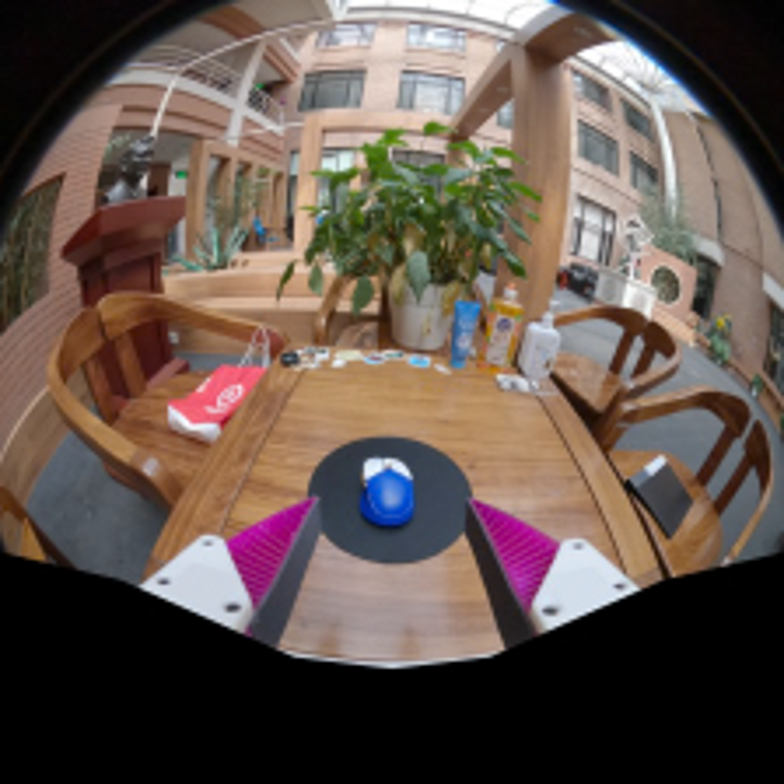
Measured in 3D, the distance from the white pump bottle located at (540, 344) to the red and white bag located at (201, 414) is 0.835 m.
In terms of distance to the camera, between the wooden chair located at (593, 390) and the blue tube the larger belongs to the wooden chair.
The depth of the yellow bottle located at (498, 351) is 0.680 m.
